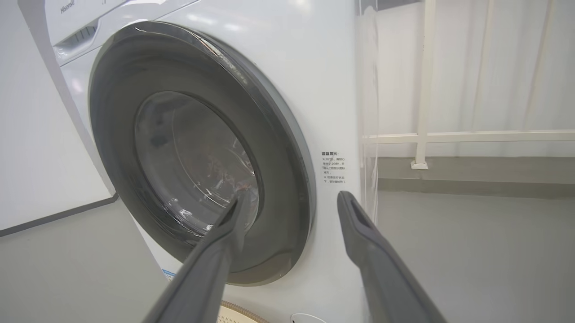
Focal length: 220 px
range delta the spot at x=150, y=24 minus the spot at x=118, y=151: -161 mm
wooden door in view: NO
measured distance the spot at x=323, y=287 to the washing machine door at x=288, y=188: 225 mm
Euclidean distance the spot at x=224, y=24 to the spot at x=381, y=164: 989 mm
